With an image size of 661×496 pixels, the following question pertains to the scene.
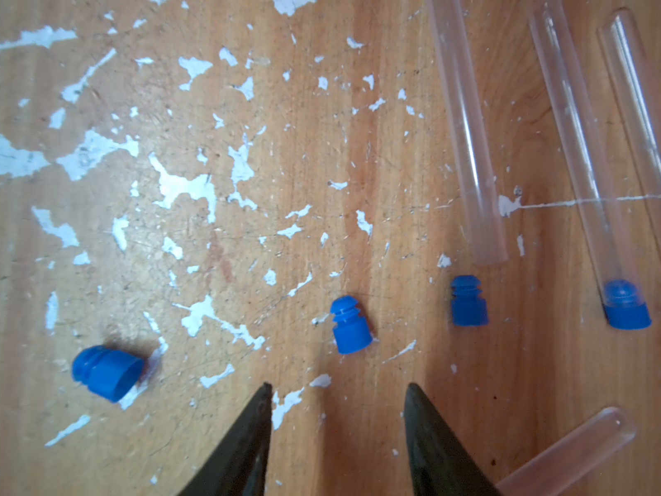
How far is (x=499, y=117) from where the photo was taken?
14.0cm

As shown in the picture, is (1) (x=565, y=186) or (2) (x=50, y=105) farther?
(1) (x=565, y=186)

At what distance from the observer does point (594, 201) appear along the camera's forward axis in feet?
0.480

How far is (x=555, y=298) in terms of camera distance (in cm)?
14.5

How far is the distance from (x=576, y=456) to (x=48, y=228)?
0.276 metres

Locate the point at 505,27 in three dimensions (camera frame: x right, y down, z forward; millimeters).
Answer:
(92, -108, 140)

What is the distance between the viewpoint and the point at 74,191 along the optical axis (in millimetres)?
121

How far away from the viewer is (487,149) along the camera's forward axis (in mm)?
140

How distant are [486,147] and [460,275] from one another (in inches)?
2.48

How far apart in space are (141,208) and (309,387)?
0.349 ft

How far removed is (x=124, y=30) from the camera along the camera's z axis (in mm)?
122

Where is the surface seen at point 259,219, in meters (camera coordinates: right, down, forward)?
(-0.033, -0.012, 0.129)

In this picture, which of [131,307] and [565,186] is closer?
[131,307]

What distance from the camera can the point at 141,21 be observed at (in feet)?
0.404

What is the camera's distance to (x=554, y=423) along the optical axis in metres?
0.145

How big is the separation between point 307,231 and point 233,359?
0.210 feet
